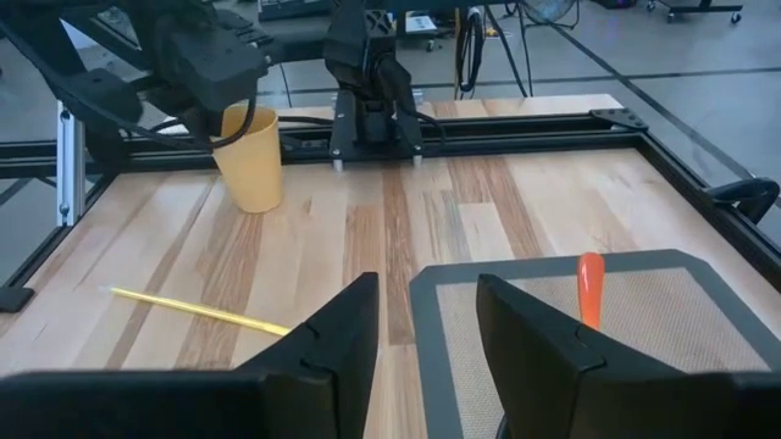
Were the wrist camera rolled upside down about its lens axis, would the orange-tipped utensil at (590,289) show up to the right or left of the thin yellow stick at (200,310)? left
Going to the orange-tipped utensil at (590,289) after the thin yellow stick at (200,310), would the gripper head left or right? right
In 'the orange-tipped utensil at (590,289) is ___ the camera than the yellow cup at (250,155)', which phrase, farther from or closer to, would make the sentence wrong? farther from
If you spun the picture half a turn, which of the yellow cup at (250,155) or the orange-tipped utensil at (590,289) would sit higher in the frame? the orange-tipped utensil
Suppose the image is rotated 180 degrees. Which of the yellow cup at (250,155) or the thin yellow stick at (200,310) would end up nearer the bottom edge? the yellow cup
